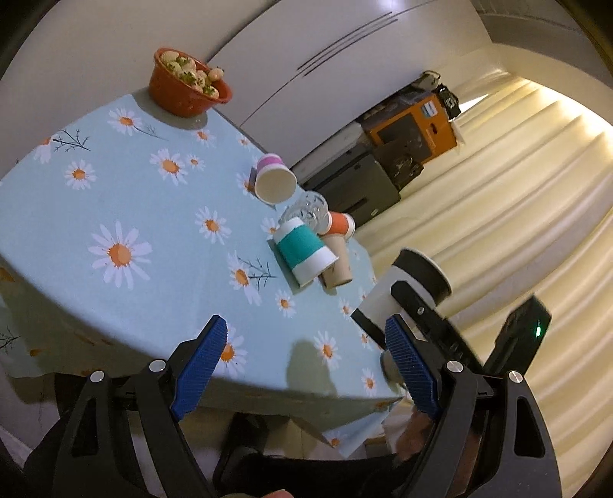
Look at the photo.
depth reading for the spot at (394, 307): 202 millimetres
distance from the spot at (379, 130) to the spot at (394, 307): 1390 millimetres
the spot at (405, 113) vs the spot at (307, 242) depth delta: 819 millimetres
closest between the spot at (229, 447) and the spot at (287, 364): the spot at (287, 364)
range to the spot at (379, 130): 1263 millimetres
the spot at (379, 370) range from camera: 441 millimetres
